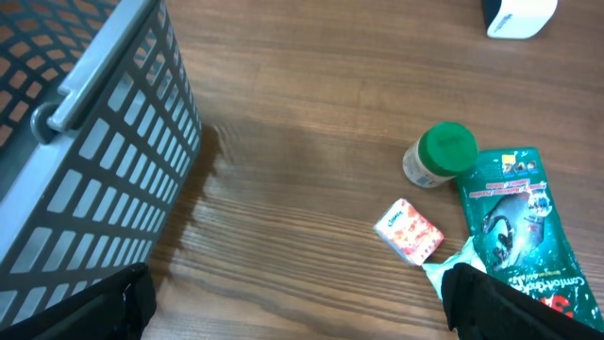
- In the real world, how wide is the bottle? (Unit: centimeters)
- That'd be about 6.5 centimeters.
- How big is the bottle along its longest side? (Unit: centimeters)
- close to 9.8 centimeters
